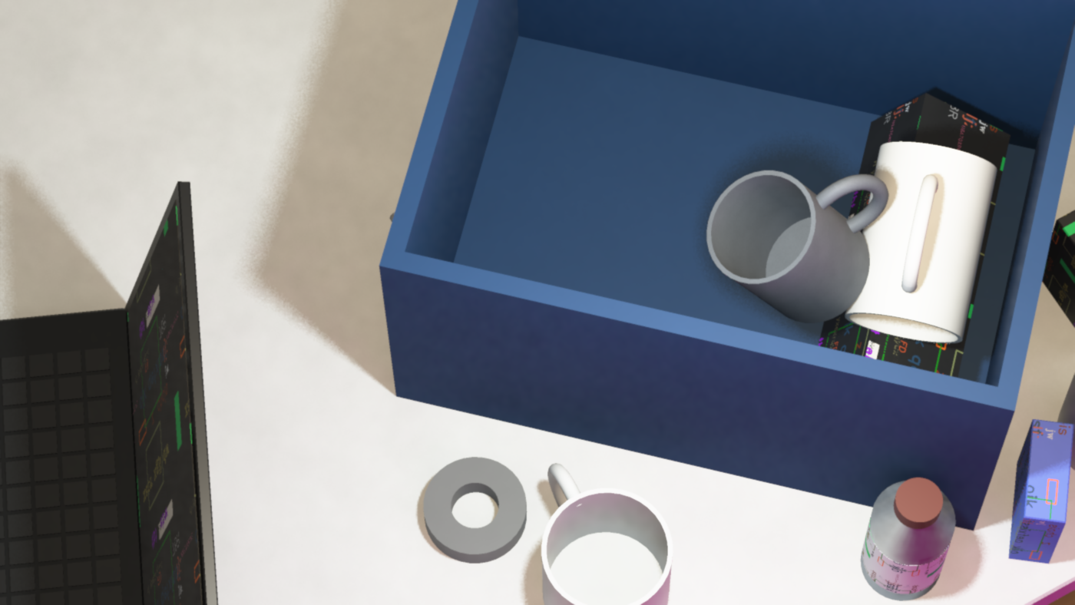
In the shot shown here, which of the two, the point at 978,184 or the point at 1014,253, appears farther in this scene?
the point at 1014,253

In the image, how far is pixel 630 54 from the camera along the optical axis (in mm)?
2319

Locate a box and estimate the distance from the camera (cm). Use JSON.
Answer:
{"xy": [1041, 491], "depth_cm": 211.2}

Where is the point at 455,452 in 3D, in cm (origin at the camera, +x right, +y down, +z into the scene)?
(-5.5, 10.2, 221.5)

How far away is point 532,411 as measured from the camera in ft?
7.19

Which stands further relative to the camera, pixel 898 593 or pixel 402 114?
pixel 402 114

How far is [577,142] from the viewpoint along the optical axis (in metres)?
2.30

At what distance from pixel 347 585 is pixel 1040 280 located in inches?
19.93

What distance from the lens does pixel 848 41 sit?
2.22 m

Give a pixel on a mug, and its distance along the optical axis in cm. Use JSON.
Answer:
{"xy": [603, 547], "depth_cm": 218.3}

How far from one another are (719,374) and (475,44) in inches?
10.85

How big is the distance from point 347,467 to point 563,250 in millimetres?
216

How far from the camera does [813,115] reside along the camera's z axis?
230.9 cm

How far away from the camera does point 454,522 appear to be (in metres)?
2.17

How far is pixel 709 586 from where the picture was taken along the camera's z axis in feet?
7.14

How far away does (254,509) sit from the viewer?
7.217ft

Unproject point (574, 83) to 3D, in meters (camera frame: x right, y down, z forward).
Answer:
(0.026, -0.155, 2.321)

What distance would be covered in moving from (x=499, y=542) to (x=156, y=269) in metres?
0.29
